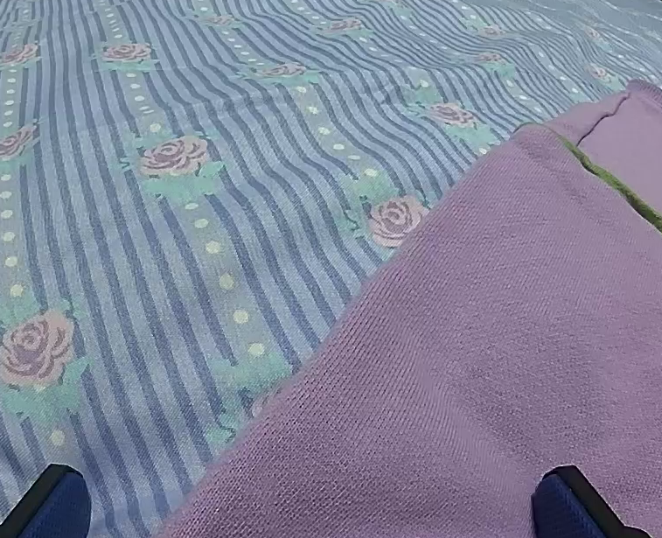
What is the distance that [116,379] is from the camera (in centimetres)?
15.8

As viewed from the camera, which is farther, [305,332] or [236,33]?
[236,33]

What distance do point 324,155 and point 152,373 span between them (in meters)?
0.135

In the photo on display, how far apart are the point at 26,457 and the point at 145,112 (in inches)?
7.75

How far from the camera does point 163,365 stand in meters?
0.163

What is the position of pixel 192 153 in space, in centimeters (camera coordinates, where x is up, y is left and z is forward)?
(5.5, 6.5, 24.3)

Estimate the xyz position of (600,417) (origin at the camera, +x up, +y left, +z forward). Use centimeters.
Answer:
(-4.4, -8.3, 14.4)

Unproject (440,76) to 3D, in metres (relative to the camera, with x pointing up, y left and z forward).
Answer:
(0.129, -0.073, 0.336)

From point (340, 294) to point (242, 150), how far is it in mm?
97

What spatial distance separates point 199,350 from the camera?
6.59 inches

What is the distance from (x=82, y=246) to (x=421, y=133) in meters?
0.177

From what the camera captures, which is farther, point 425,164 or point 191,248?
point 425,164

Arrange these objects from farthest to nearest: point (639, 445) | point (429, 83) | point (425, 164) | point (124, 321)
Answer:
point (429, 83) > point (425, 164) > point (124, 321) > point (639, 445)

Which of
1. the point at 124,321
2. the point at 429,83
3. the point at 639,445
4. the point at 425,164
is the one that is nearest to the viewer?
the point at 639,445

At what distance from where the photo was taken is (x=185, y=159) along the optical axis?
23.8 cm

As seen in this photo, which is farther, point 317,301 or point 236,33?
point 236,33

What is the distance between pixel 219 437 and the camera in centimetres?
15.1

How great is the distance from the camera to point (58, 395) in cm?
15.1

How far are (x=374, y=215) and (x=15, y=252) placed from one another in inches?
5.92

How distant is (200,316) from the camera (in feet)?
0.575

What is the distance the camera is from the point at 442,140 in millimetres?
272

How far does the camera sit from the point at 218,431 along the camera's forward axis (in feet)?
0.498

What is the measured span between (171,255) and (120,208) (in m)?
0.041
